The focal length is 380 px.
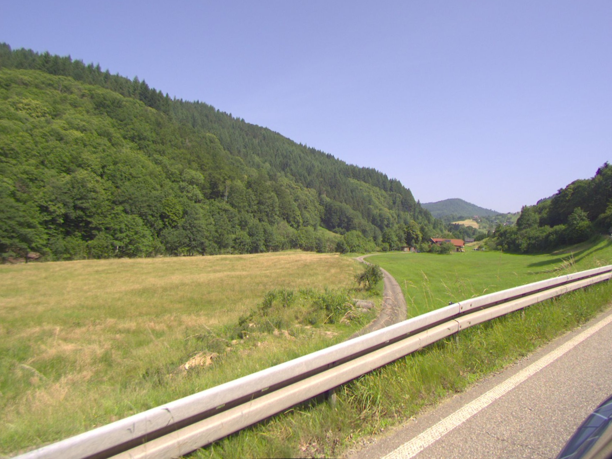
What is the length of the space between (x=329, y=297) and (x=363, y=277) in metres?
34.4

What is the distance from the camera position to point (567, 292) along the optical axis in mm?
7074

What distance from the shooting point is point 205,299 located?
4886 cm

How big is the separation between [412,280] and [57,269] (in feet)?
236

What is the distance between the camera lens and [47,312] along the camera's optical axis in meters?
37.4

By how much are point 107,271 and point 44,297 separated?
32.8 m

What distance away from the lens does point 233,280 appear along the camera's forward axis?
61.7m

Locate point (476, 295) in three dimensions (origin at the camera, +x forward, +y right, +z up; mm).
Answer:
(50673, 22558, -8313)

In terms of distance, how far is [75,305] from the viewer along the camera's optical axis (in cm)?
4015

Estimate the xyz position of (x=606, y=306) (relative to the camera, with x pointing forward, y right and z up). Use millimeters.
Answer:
(7822, 6089, -1489)

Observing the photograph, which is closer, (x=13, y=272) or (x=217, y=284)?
(x=217, y=284)

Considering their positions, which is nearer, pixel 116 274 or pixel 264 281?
pixel 264 281

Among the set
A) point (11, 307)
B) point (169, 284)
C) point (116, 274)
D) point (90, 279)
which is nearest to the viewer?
point (11, 307)

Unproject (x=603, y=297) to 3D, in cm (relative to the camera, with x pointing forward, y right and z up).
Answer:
(788, 605, -133)

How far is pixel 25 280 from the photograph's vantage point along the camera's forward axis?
60407 mm

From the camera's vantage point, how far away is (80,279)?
214 feet

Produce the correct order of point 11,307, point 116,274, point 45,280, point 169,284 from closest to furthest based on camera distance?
point 11,307
point 169,284
point 45,280
point 116,274

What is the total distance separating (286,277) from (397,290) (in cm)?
2057

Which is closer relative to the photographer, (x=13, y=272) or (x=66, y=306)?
(x=66, y=306)

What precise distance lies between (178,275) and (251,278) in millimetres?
14941

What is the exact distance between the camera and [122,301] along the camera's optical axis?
43786 millimetres

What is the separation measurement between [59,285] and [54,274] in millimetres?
12918

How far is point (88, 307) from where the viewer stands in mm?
40271
